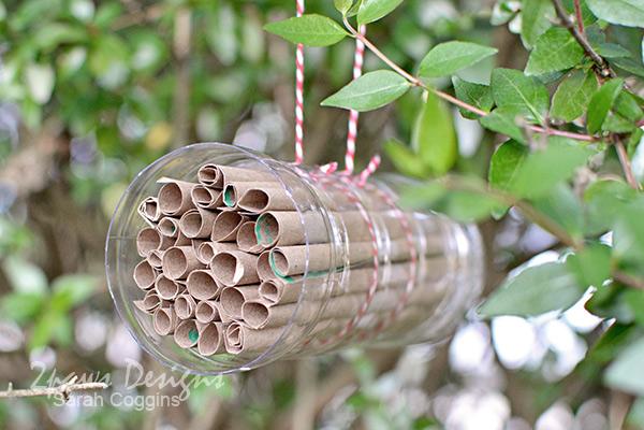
please estimate depth for pixel (337,28)

About 47.4 cm.

Please tell me the depth of the plastic wrapped around vase as seen from the camera.

About 49.3 cm.

Distance between pixel (269,225) and the rolled cardboard tube at (290,229) please

About 1.0 cm.

